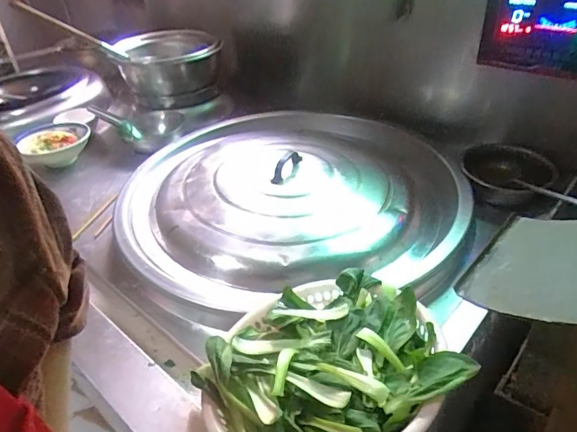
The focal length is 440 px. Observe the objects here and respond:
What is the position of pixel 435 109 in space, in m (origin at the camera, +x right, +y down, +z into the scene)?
(0.441, -0.320, 1.318)

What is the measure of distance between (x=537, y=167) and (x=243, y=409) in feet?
3.00

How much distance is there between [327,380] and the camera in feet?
1.67

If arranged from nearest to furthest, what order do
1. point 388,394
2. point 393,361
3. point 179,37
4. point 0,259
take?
1. point 0,259
2. point 388,394
3. point 393,361
4. point 179,37

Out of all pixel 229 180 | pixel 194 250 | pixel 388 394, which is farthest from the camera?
pixel 229 180

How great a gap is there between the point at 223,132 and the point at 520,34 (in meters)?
0.81

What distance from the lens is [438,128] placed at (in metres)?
1.39

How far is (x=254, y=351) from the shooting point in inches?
22.84

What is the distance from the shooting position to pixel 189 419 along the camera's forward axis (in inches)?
22.67

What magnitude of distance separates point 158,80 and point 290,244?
2.703ft

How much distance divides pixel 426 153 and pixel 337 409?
760 mm

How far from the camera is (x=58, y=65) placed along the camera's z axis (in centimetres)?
170.9

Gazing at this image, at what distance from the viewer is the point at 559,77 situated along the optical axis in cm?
108.2

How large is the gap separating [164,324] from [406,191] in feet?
1.99

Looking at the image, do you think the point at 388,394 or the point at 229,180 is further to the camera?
the point at 229,180

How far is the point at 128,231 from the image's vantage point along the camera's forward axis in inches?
35.78

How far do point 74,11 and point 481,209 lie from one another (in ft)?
7.14

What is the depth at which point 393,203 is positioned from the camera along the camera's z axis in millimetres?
951

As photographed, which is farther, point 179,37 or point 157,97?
point 179,37

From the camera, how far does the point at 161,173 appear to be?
4.033ft

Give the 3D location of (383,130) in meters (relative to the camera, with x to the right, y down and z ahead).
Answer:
(0.249, -0.225, 1.160)

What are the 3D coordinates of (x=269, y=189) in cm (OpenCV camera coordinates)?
(-4.7, -6.6, 108.4)

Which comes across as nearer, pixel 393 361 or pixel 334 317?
pixel 393 361
